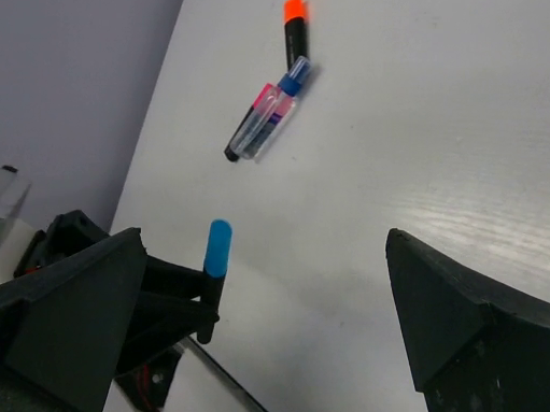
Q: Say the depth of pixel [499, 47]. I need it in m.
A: 0.302 meters
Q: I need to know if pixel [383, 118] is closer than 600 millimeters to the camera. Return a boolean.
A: True
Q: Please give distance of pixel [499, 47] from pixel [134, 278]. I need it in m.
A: 0.302 meters
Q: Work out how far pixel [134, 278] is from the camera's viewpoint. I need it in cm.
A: 14.2 centimeters
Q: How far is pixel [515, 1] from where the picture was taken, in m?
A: 0.300 meters
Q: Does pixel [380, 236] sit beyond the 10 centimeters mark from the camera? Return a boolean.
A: True
